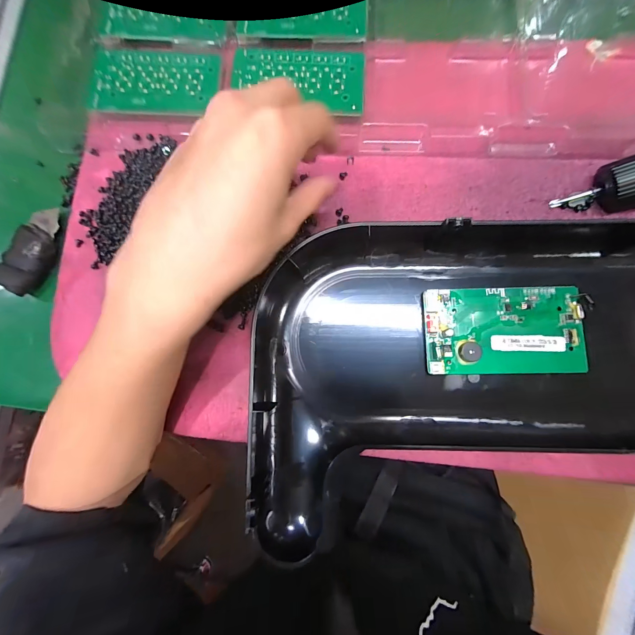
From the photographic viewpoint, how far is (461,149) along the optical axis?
0.246 meters

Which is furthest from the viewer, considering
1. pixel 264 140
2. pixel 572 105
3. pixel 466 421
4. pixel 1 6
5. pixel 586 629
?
pixel 586 629

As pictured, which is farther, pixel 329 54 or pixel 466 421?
pixel 329 54

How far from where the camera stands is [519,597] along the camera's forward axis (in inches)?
12.20

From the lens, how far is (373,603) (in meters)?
0.280

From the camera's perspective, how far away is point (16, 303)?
0.285 m

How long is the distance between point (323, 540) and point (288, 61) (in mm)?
353

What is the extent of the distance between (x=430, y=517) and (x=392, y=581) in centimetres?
8.7

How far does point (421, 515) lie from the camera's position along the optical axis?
0.360 m

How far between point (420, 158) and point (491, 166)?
0.055 m

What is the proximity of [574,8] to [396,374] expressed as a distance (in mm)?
335

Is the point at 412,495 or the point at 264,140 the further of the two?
the point at 412,495

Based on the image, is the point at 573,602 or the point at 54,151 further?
the point at 573,602

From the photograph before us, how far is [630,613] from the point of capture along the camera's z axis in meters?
0.597

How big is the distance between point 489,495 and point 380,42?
1.610ft

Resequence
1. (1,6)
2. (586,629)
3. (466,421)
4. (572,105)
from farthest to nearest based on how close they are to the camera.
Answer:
(586,629) → (1,6) → (572,105) → (466,421)

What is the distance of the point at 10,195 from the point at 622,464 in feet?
1.670

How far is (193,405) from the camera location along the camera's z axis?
0.755 feet

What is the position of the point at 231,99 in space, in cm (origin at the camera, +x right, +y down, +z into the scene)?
(-3.7, -9.4, 13.4)

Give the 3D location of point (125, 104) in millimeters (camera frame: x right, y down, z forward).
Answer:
(-154, -171, 250)

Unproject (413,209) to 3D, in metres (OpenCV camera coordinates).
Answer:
(0.074, -0.083, 0.240)

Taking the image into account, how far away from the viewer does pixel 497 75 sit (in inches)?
9.93

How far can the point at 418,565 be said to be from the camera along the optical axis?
0.318m
